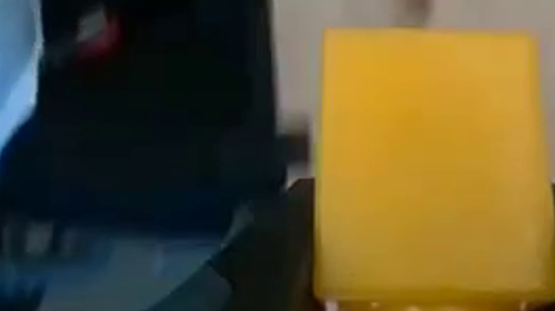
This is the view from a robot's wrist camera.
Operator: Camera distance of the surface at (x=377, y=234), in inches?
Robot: around 3.4 inches
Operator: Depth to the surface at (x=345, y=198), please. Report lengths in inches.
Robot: around 3.5 inches
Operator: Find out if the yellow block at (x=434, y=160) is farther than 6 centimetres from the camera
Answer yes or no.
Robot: yes
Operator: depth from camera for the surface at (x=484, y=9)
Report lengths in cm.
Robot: around 27.0 centimetres
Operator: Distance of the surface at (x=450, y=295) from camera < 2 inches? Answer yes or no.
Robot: no
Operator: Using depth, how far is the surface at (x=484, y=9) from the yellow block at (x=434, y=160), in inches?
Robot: around 8.0 inches
